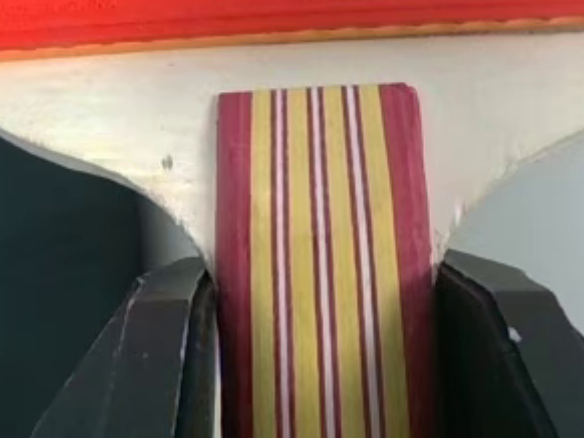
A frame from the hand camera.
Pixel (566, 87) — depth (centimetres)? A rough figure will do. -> Its depth is about 10 centimetres.
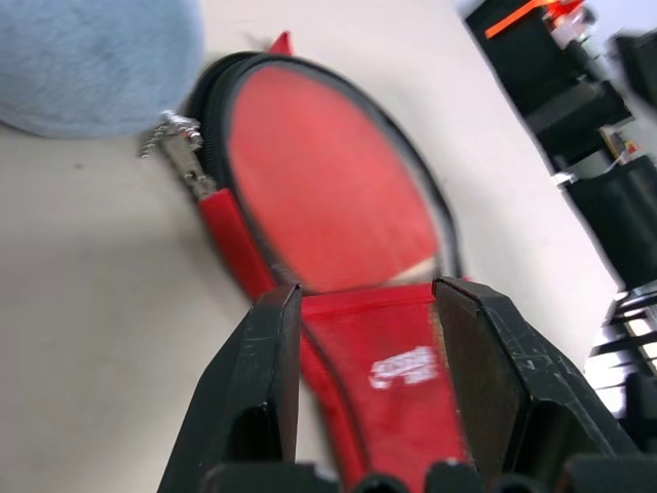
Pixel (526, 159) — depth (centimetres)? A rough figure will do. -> Its depth is about 56 centimetres.
